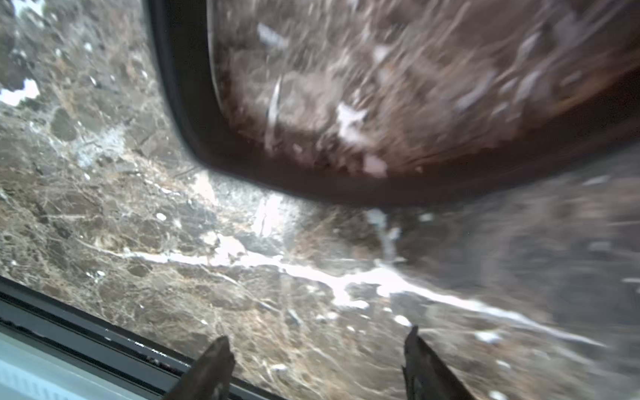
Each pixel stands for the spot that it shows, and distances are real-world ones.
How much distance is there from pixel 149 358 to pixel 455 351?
0.206 m

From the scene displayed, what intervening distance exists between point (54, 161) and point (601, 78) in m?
0.255

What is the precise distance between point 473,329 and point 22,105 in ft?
0.860

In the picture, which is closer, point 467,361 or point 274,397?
point 467,361

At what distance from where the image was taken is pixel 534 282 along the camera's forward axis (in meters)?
0.118

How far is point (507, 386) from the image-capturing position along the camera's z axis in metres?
0.139

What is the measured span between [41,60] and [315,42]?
13.7 centimetres

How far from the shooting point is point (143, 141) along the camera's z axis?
12.7 centimetres

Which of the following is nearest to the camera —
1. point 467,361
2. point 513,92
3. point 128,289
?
point 513,92

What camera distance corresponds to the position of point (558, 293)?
4.63 inches

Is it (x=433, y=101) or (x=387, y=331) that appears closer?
(x=433, y=101)

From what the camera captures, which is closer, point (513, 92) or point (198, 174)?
point (513, 92)

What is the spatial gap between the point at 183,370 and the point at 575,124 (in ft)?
0.825

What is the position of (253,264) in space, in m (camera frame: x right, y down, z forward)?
(-0.038, 0.034, 0.140)

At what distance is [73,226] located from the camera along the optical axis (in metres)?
0.153

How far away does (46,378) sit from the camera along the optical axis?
199mm

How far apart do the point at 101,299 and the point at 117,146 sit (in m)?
0.109

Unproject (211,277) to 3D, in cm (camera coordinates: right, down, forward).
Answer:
(-6.5, 4.3, 14.8)

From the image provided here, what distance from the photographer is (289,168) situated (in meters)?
0.119

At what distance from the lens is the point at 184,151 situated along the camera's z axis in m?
0.125

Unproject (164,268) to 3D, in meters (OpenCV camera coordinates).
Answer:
(-0.096, 0.039, 0.152)

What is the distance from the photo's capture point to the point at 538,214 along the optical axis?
108mm

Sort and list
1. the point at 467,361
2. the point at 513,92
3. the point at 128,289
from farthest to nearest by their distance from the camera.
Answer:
the point at 128,289, the point at 467,361, the point at 513,92
